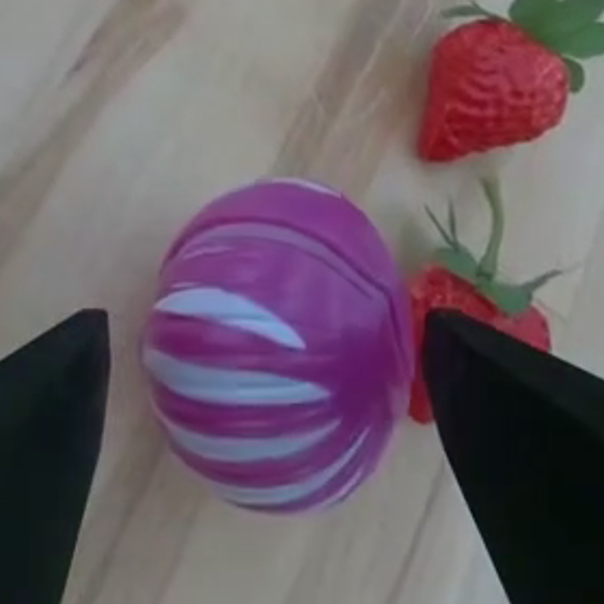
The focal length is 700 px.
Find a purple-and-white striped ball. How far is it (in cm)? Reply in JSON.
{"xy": [277, 354], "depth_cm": 10.0}
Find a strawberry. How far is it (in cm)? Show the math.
Position in the image: (508, 70)
Edge pixels: (476, 5), (555, 123)
Span in pixels = √((555 - 476)² + (123 - 5)²) = 142 px
Real span ≈ 3.2 cm
Depth = focal length · real span / span in pixels = 700 · 3.2 / 142 = 15.8 cm
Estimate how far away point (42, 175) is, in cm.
13.4
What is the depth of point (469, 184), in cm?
17.7
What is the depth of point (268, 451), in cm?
10.1
